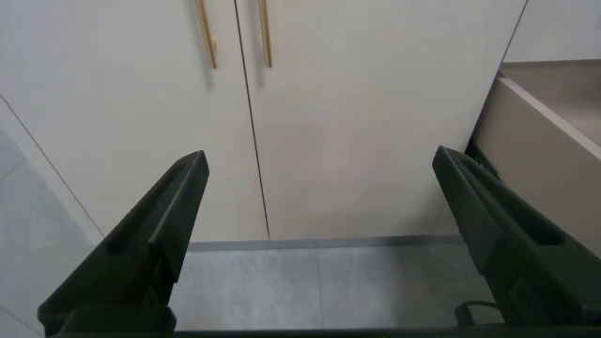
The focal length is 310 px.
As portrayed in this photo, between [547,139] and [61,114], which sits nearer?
[547,139]

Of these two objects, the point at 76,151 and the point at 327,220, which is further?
the point at 327,220

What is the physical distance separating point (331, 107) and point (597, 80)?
518 millimetres

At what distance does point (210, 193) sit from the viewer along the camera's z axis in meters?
0.65

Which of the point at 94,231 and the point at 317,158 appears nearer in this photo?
the point at 317,158

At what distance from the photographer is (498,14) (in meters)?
0.43

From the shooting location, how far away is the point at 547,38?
0.46 meters

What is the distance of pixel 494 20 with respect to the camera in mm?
438

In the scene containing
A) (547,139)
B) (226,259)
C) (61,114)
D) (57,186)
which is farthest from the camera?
(226,259)

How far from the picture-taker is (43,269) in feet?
1.96

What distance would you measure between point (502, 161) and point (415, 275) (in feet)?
1.38

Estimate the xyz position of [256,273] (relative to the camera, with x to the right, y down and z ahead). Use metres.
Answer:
(-0.116, 0.272, 0.833)

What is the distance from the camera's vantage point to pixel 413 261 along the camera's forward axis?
0.85 metres

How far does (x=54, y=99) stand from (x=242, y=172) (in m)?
0.33

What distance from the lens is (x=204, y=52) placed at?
451 millimetres

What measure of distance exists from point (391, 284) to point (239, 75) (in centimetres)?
64.0

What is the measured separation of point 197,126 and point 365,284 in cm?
57.6

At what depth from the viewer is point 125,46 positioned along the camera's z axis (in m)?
0.44

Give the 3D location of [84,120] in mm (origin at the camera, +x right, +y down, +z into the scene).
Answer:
(-364, -90, 516)

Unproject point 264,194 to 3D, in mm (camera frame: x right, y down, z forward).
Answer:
(-76, 46, 662)

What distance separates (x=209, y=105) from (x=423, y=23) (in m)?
0.35

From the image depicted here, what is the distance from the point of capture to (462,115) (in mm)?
543

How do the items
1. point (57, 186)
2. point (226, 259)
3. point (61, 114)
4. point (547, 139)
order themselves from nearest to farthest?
point (547, 139) < point (61, 114) < point (57, 186) < point (226, 259)
